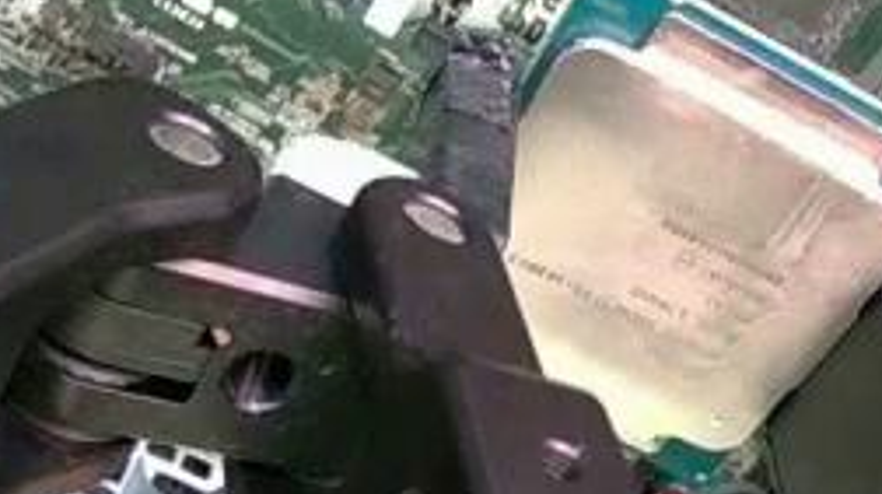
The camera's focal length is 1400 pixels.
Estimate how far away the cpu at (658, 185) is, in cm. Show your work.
Physical span ≈ 4.5 cm
Edge pixels: (525, 77), (840, 333)
Span in the image = sqrt((840 - 525)^2 + (333 - 77)^2) = 406 px
Distance from the camera = focal length * physical span / span in the image = 1400 * 4.5 / 406 = 15.5 cm
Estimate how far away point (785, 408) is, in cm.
15.9
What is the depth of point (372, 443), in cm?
9.4
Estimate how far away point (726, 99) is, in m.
0.137
